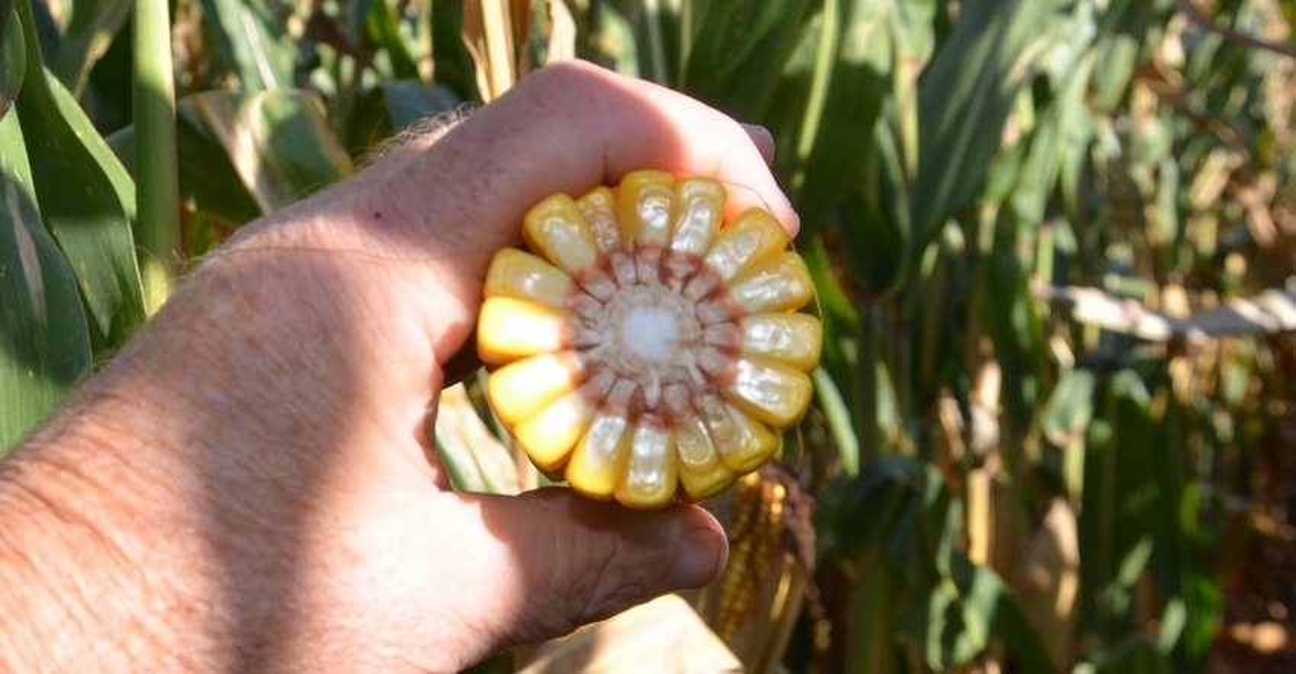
<question>how far is it point (x=377, y=540) to the cut corn cob at pixel (x=648, y=339)
No need to be exact. Write numbers in words.</question>
<answer>Five centimetres</answer>
<question>From this vantage point, how far off is the cut corn cob at pixel (x=648, y=339)? No need to be exact. Write numbers in words.</question>
<answer>Twenty-seven centimetres</answer>
<question>How far is point (x=679, y=566) from me, looking through this camera? No need to be exact. Write numbers in words.</question>
<answer>Twenty-eight centimetres</answer>
<question>Under 10 centimetres from the camera, point (x=377, y=540)? (yes/no)</question>
<answer>No</answer>
<question>what's the real distance point (x=679, y=133) to point (x=384, y=438)
No need to be exact. Write numbers in words.</question>
<answer>Seven centimetres</answer>
<question>From where this photo was taken, how far away is point (x=384, y=438)? No need to be exact. Write numbers in words.</question>
<answer>Twenty-five centimetres</answer>
<question>quick q: point (x=679, y=133) under 70 centimetres from the cam? (yes/no)</question>
<answer>Yes</answer>
